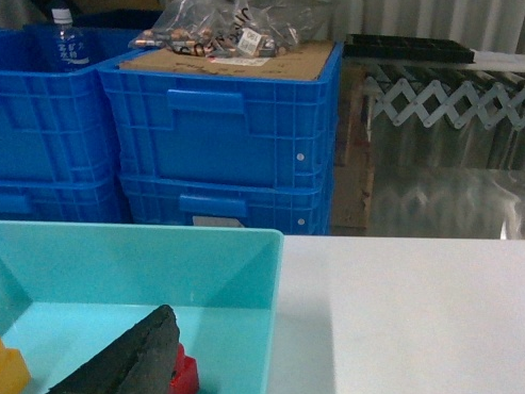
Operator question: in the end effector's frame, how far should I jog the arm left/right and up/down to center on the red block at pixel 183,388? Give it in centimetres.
Shift 11.6 centimetres left and 21.9 centimetres down.
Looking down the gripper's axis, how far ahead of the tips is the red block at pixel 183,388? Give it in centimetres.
The red block at pixel 183,388: 15.9 centimetres.
